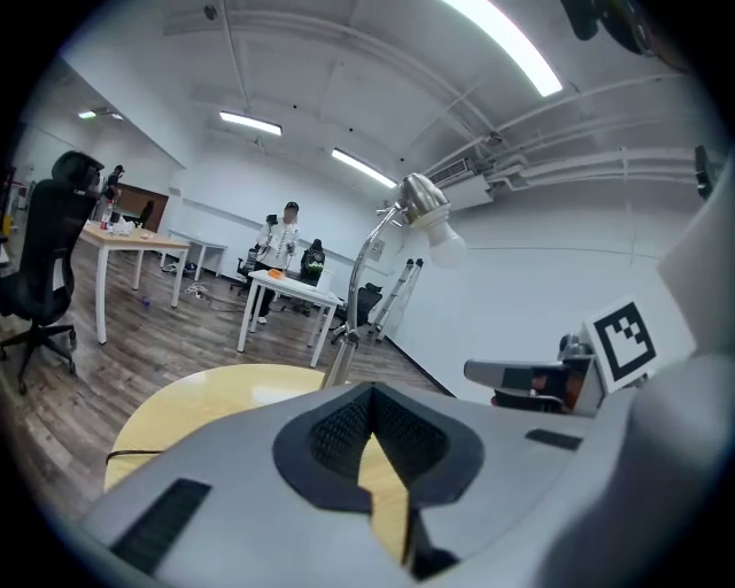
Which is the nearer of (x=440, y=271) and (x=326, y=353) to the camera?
(x=326, y=353)

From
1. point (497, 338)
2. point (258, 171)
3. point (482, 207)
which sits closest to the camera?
point (497, 338)

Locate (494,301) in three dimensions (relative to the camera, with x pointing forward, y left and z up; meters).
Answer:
(2.004, -1.628, -0.076)

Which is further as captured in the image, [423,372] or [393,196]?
[393,196]

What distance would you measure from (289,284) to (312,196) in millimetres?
3047

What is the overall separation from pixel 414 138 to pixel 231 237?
4.184m

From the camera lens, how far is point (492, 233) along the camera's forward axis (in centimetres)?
226.0

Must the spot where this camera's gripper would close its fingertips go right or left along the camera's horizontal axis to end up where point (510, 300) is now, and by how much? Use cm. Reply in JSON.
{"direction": "right", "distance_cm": 172.1}

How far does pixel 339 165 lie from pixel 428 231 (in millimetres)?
4188

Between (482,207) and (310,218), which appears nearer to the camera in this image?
(482,207)

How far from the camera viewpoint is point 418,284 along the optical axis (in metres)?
3.480

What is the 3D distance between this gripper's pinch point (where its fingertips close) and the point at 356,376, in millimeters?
2016

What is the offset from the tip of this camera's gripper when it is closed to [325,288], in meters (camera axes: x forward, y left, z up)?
(1.715, 0.490, 0.127)

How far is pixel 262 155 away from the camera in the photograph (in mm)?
3011

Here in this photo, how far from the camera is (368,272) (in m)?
4.486

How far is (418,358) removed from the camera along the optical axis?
2.842 metres

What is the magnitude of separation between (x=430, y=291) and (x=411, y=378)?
62.61 inches

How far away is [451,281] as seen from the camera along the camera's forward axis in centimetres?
274.0

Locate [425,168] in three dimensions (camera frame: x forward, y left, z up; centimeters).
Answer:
(272.9, -102.2, 237.8)

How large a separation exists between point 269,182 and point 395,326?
4.390 m

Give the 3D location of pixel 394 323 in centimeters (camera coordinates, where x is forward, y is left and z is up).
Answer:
(378.0, -52.9, -61.2)

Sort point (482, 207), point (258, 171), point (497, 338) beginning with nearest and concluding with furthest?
1. point (497, 338)
2. point (482, 207)
3. point (258, 171)

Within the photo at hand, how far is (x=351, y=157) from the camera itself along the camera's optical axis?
235.2 centimetres

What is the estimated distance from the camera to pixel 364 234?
4.230 metres

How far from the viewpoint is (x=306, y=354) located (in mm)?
1961

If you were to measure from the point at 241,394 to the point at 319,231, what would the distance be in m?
4.063

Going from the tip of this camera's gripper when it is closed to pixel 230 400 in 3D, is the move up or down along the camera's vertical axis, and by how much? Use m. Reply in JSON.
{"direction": "down", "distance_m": 0.164}
